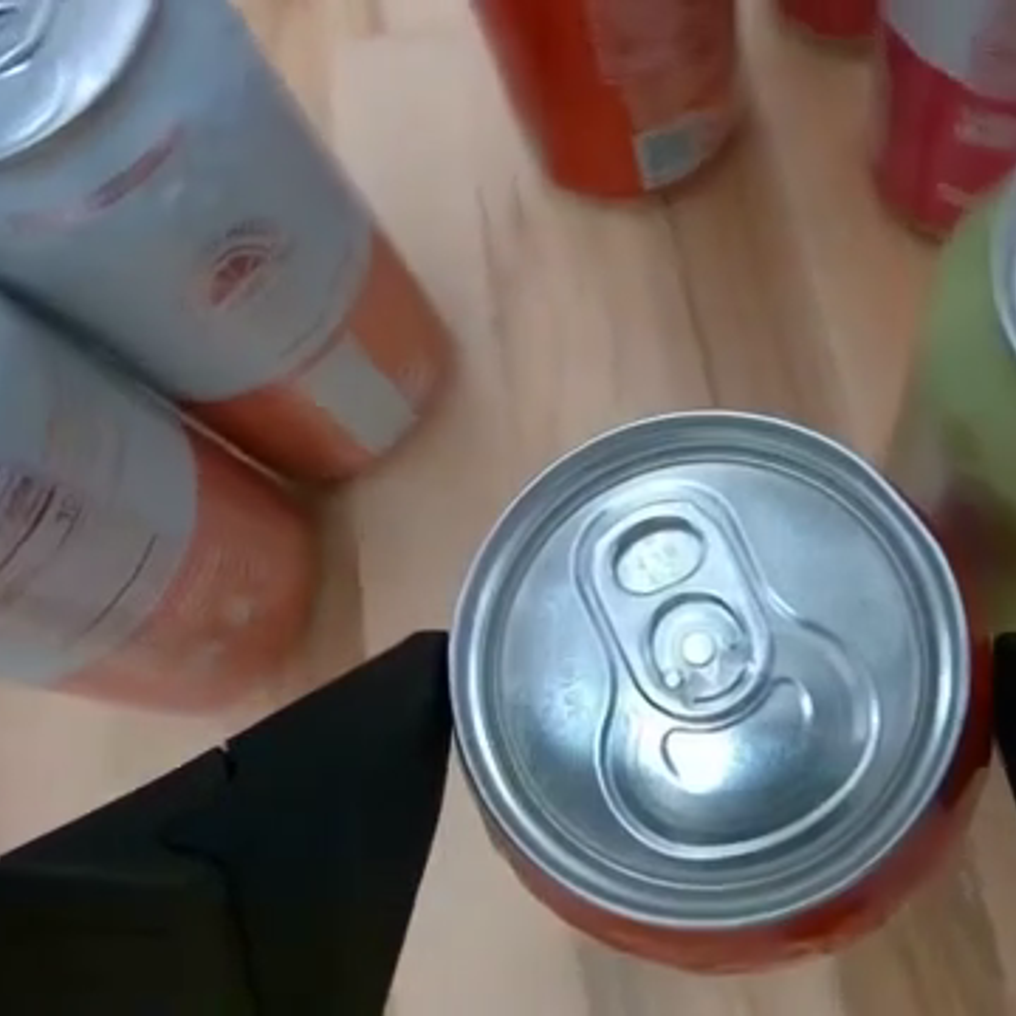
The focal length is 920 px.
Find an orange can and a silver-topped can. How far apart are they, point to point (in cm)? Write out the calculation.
Orange can: pixel (616, 66), depth ≈ 22.2 cm
Silver-topped can: pixel (723, 661), depth ≈ 9.3 cm
Difference in the image plane ≈ 12.6 cm
Depth difference = 22.2 - 9.3 = 12.9 cm
Total distance = sqrt(difference in the image plane^2 + depth difference^2) = sqrt(12.6^2 + 12.9^2) = 18.0 cm
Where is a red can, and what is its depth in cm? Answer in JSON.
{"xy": [1000, 66], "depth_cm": 18.3}
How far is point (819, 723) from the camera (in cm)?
9.0
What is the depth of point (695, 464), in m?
0.10
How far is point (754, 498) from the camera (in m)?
0.10
